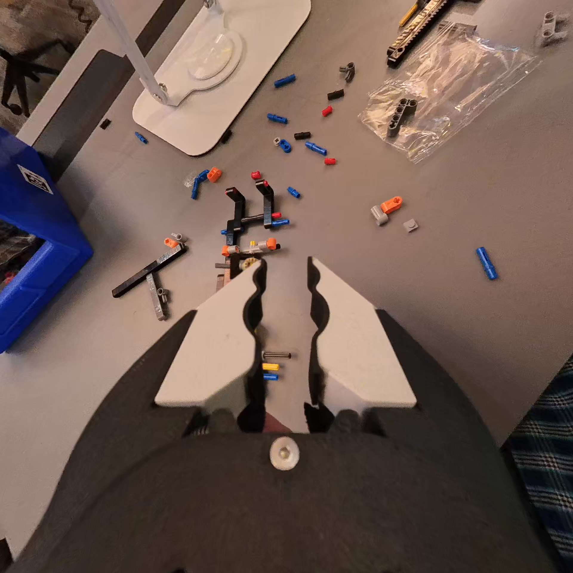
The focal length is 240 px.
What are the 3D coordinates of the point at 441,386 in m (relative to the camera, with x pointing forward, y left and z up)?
(0.066, -0.043, -0.027)

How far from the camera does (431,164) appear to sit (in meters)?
0.201

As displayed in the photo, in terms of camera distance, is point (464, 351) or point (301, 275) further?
point (301, 275)

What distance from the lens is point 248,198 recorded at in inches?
9.82

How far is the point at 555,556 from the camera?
0.455ft

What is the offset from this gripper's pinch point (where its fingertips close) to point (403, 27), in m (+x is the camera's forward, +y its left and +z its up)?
(0.083, -0.114, 0.238)

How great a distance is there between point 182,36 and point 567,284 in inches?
19.78

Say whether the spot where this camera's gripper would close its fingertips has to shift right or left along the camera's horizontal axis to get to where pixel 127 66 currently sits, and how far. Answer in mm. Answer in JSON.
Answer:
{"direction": "left", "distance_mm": 239}

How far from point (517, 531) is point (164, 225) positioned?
12.50 inches

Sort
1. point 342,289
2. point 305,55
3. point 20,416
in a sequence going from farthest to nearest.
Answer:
point 20,416 → point 305,55 → point 342,289

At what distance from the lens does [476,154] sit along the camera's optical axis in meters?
0.192

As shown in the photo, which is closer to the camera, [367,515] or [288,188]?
[367,515]

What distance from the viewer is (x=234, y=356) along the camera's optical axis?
0.245 feet

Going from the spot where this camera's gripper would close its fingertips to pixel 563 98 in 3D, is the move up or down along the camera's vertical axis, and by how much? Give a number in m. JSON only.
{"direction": "up", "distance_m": 0.126}

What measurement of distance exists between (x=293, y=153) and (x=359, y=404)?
0.246 m

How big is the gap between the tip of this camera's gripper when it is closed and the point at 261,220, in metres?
0.097

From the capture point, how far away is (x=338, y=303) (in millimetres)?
97

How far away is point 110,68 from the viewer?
37.4 centimetres

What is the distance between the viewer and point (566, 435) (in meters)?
0.156

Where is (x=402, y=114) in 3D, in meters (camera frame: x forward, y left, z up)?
(0.208, -0.100, 0.149)

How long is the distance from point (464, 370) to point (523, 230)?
0.358 ft

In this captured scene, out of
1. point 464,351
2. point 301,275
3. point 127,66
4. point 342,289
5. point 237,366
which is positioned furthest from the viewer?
point 127,66

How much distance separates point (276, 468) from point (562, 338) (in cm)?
20.9

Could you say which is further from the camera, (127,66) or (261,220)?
(127,66)

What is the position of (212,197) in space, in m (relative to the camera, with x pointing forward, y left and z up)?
(0.264, 0.081, 0.098)

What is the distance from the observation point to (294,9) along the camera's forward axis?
0.278 meters

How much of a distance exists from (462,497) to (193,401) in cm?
6.0
